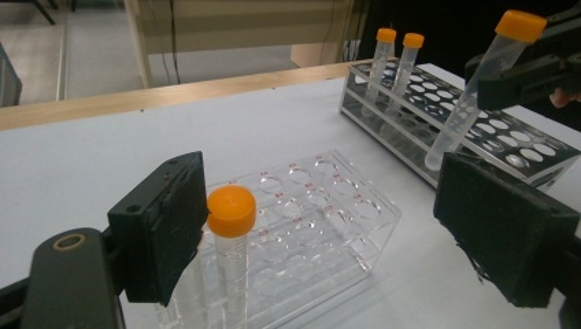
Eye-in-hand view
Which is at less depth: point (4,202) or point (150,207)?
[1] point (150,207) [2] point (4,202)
1
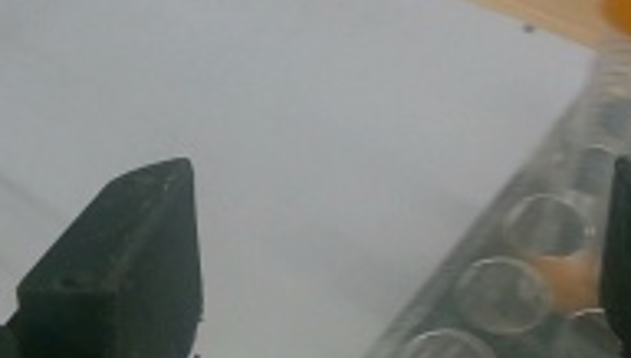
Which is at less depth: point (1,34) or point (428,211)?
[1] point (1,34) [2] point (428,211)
2
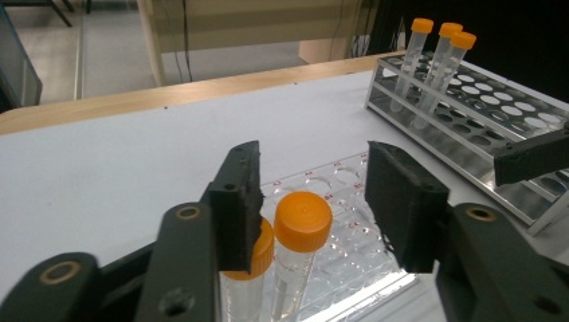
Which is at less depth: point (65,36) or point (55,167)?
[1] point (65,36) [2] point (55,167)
2
